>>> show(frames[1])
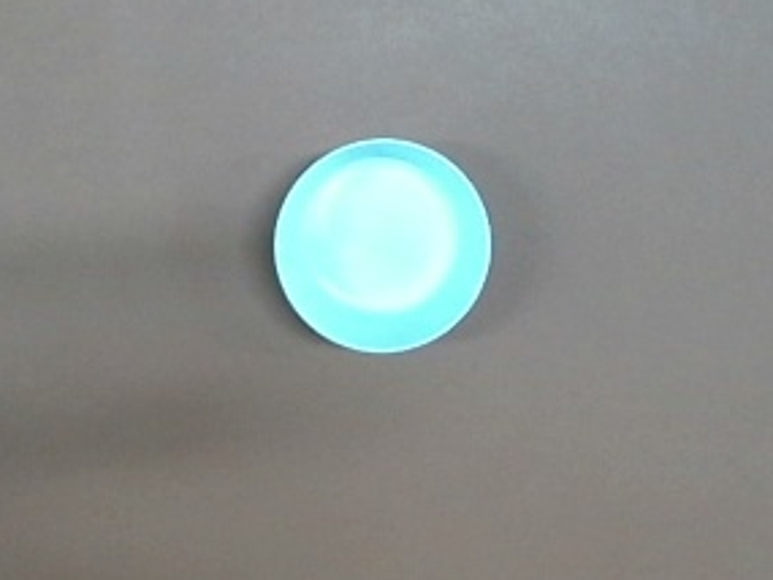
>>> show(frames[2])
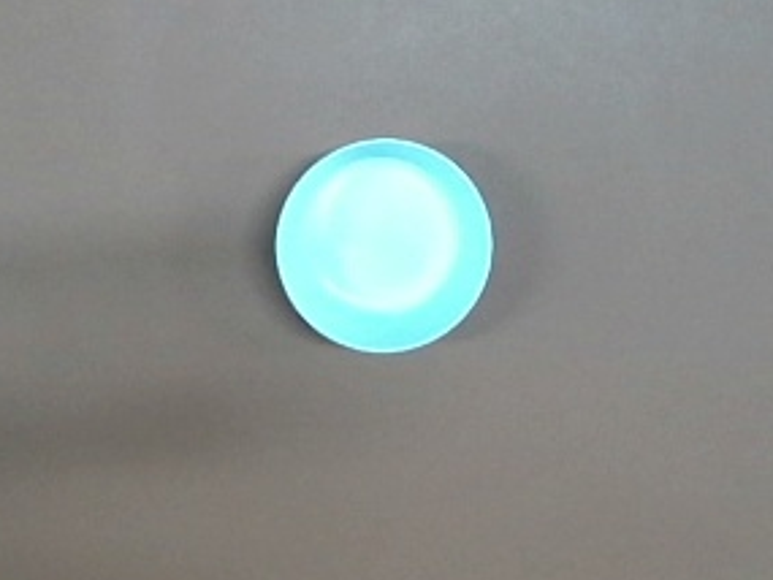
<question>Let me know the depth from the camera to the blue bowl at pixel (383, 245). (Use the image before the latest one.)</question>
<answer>61.6 centimetres</answer>
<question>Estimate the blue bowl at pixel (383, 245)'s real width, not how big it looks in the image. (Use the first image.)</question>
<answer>12.5 centimetres</answer>
